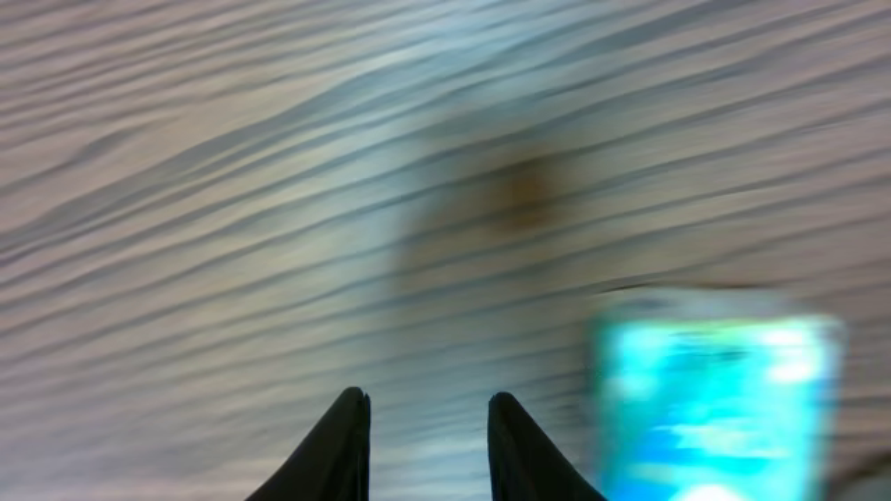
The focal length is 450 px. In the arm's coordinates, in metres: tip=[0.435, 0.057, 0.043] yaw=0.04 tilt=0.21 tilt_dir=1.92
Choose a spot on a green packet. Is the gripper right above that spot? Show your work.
Green packet: pixel (716, 356)
Spot straight below the gripper: (451, 325)
Error right in the image ≈ 0.066 m
Error up in the image ≈ 0.004 m
Image right, in the arm's axes = (cos(yaw), sin(yaw)) = (cos(0.04), sin(0.04)) = (0.999, 0.040)
Image up, in the arm's axes = (-sin(yaw), cos(yaw)) = (-0.040, 0.999)
Move = error right · image right + error up · image up = 0.066 · (0.999, 0.040) + 0.004 · (-0.040, 0.999) = (0.066, 0.007) m
Goal = tip + move = (0.435, 0.057) + (0.066, 0.007) = (0.501, 0.064) m
Length of the move = √(0.066² + 0.007²) = 0.066 m
Lined up (within 0.02 m)? 0.066 ≥ 0.02, so no
